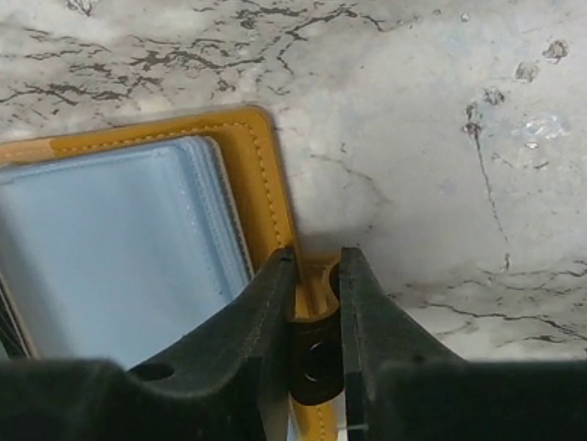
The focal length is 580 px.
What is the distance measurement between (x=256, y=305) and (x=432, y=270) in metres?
0.06

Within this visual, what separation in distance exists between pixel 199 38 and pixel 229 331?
0.249 ft

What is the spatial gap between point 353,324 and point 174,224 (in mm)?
69

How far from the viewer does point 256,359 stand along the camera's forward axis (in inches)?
3.24

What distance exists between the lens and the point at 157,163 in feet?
0.47

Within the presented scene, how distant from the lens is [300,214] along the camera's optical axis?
0.15 meters

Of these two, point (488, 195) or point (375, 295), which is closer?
point (375, 295)

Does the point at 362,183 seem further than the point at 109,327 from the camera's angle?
No

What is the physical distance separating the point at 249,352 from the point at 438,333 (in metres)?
0.09

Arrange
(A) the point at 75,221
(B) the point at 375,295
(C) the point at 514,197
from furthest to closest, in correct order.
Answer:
(A) the point at 75,221 > (C) the point at 514,197 > (B) the point at 375,295

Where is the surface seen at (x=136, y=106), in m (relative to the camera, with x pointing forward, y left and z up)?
(0.149, 0.040, 0.029)

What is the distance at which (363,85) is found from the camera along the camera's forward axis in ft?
0.43

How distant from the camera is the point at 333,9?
0.416ft

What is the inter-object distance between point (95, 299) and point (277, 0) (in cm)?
9.4

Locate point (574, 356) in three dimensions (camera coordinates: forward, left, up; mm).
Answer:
(151, -76, -37)

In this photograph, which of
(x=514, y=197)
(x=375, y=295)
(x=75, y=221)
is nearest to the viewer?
(x=375, y=295)

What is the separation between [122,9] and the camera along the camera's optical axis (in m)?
0.14

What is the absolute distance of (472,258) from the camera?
14.5 centimetres

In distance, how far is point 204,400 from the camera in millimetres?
54

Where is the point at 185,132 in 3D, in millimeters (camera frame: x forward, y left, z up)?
(146, 27, 22)

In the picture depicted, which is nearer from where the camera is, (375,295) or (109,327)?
(375,295)

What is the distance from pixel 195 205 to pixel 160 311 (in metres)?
0.03

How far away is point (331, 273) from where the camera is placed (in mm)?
149
